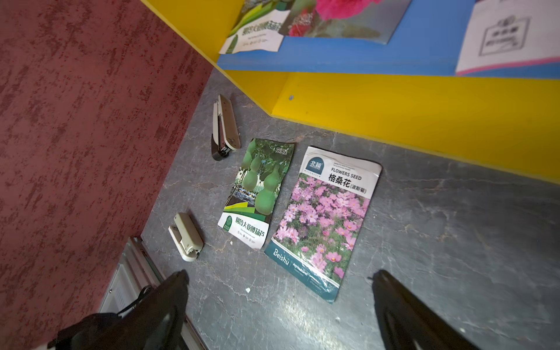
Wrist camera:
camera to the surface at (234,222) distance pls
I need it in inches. About 14.2 in.
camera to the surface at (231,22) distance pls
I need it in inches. About 10.7 in.
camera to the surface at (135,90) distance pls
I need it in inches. About 20.6 in.
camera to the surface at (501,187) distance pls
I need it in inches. About 7.3 in.
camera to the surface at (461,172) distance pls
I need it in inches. About 8.0 in.
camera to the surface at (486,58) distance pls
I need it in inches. About 3.9 in.
